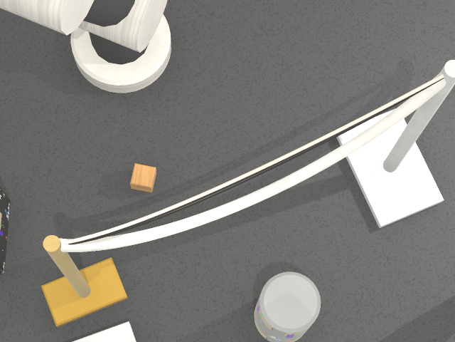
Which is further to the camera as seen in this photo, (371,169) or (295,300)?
(371,169)

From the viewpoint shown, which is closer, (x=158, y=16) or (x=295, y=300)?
(x=295, y=300)

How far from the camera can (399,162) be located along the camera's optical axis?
1206mm

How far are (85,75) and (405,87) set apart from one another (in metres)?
0.40

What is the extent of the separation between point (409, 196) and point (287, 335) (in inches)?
9.82

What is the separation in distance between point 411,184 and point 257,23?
0.938 feet

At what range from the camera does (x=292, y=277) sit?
43.13 inches

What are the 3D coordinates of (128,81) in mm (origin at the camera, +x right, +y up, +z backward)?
(-122, 110, -1245)

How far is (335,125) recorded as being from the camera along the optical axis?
1273mm

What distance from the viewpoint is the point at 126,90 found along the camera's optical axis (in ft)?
4.15

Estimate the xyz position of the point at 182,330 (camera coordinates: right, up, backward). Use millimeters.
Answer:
(-53, -188, -1198)

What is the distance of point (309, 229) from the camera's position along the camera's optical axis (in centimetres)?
123.6

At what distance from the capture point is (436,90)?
0.96 m

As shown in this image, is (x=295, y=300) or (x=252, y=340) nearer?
(x=295, y=300)

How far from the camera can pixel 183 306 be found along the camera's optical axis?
1.21 m

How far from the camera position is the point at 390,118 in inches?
39.98

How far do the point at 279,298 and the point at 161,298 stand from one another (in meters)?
0.18
